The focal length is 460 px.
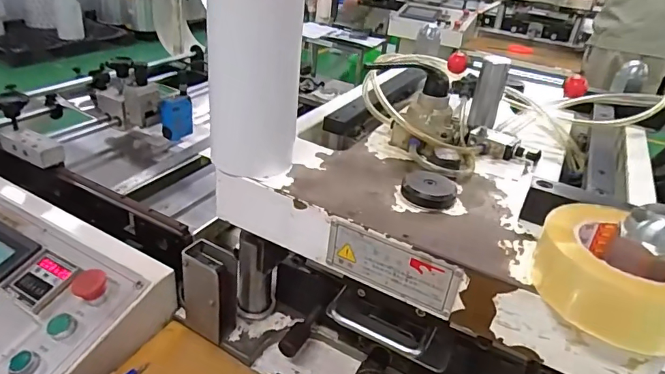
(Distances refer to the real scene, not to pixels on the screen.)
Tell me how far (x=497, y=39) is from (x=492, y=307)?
8.508 ft

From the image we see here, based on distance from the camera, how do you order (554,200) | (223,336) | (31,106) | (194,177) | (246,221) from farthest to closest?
(31,106) > (194,177) > (223,336) > (246,221) > (554,200)

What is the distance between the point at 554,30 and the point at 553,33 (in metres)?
0.02

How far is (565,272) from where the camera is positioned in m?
0.37

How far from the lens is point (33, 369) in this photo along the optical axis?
19.71 inches

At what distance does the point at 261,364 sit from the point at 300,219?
22.6cm

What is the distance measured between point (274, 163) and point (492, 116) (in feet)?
1.18

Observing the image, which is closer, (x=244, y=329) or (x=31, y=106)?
(x=244, y=329)

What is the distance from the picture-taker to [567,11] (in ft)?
8.22

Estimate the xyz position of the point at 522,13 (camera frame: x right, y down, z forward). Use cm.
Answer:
(105.6, -97.0, 259.1)

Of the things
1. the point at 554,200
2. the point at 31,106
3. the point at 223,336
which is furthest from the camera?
the point at 31,106

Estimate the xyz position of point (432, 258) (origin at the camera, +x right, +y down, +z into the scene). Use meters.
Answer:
(0.092, 0.065, 0.429)

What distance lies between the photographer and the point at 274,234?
52.3cm

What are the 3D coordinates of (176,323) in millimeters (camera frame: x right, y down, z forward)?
(-213, 186, 628)

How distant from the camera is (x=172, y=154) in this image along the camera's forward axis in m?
0.89

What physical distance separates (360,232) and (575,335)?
0.658 feet

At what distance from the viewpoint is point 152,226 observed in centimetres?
70.6

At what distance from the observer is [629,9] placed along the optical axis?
2.02 metres

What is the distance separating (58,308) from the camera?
55.5 centimetres

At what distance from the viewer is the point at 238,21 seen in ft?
1.45

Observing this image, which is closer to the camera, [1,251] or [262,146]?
[262,146]

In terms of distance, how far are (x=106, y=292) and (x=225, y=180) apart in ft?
0.70
